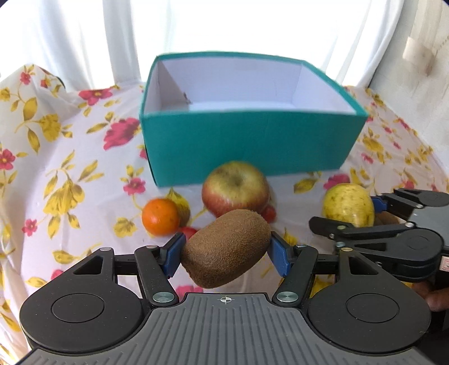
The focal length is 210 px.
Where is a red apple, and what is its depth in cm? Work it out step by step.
Position in the image: (236, 185)
Endpoints: (201, 191), (268, 184)
Size in the image = √((268 − 201)² + (191 − 184)²) = 67 px
Real size ≈ 6.7 cm
Distance = focal length × real size ÷ size in the image = 210 × 6.7 ÷ 67 = 21.0 cm
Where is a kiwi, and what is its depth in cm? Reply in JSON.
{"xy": [223, 250], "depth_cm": 11.5}
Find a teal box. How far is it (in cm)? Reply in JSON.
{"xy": [273, 113], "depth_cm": 19.6}
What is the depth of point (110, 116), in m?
0.352
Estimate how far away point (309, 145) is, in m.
0.246
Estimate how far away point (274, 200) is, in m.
0.259
